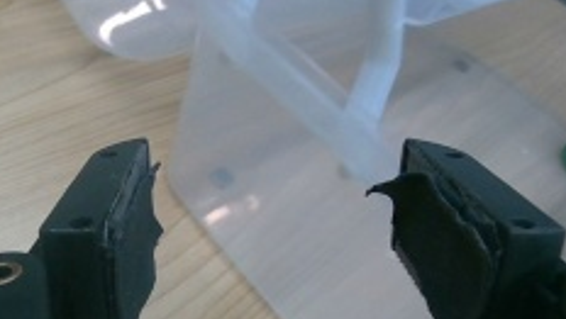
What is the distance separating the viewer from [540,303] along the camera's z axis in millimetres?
81

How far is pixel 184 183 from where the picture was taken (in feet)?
0.785

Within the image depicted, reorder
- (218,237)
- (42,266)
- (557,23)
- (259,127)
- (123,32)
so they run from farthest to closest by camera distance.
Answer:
(557,23), (123,32), (218,237), (259,127), (42,266)

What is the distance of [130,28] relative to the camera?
0.888 feet

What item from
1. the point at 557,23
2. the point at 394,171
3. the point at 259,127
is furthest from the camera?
the point at 557,23

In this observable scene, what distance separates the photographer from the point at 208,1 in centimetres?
18.4

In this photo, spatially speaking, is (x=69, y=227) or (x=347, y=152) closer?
(x=69, y=227)

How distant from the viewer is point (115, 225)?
0.080 meters

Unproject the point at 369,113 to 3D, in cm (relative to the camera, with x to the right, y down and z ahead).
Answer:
(2.5, -1.3, 15.8)

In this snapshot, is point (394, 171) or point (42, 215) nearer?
point (394, 171)

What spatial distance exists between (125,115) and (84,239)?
8.11 inches

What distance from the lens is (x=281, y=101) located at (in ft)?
0.556

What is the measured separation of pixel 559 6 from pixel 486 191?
0.600 metres

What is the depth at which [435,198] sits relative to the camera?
9.9cm

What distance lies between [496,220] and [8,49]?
0.883 ft

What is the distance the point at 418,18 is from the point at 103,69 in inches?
7.38

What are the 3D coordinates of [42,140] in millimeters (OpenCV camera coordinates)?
(-113, -9, 241)

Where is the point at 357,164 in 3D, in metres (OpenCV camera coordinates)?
(0.021, 0.002, 0.158)

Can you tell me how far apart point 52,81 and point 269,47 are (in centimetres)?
15.3

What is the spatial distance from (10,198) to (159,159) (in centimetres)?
7.2

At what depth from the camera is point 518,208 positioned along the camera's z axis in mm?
87

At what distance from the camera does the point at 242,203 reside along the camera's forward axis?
217mm

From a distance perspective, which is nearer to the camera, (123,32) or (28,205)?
(28,205)
